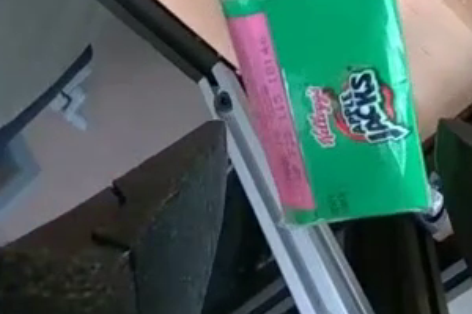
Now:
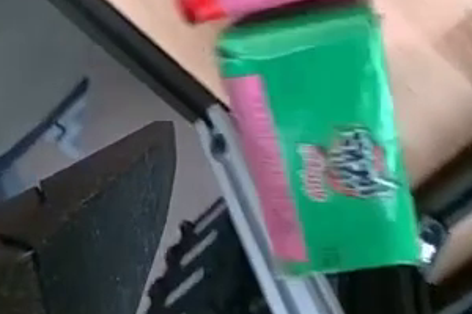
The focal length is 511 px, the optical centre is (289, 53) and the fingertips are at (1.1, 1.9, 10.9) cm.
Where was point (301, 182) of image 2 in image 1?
[308, 126]
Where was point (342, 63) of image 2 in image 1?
[350, 0]
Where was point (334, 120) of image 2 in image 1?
[342, 60]
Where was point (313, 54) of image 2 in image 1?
out of view
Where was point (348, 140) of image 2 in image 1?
[357, 82]
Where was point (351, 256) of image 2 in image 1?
[359, 203]
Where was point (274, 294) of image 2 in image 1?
[278, 244]
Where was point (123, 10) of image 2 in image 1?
out of view
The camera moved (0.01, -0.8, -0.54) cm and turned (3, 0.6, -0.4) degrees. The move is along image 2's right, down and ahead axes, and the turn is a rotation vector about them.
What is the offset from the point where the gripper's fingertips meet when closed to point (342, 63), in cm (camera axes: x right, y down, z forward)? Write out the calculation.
Match in image 1: (350, 0)
Lens distortion: small
Without the rotation = (350, 0) rotated by (-3, -0.6, 0.4) degrees = (345, 27)
Parallax in y = 27 - 63 = -36 px
Pixels from centre = 27 - 53 = -26 px
Depth = (focal length × move down - pixels from centre × move ahead) / parallax = (511 × (-0.8) - (-26) × (-0.54)) / (-36) = (-408.8 - 14.04) / (-36) = -422.84 / (-36) = 11.7 cm
Right of the camera = (x - centre x) × depth / focal length = (342 - 289) × 11.7 / 511 = 1.2 cm
Down from the camera = (y - centre y) × depth / focal length = (63 - 53) × 11.7 / 511 = 0.2 cm
Offset = (right, down, depth) - fingertips = (1.2, 0.2, 11.7) - (1.1, 1.9, 10.9) = (0.1, -1.7, 0.8) cm
If I closed now, would that point be between the fingertips? maybe
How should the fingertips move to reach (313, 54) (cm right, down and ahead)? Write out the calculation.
Match in image 1: out of view, so can't triangulate
Depth by eye ≈ 12.4 cm
Right of the camera = (x - centre x) × depth / focal length = (313 - 289) × 12.4 / 511 = 0.6 cm
Down from the camera = (y - centre y) × depth / focal length = (54 - 53) × 12.4 / 511 = 0.0 cm
Offset = (right, down, depth) - fingertips = (0.6, 0.0, 12.4) - (1.1, 1.9, 10.9) = (-0.5, -1.9, 1.5) cm
If I closed now, would that point be between the fingertips? no
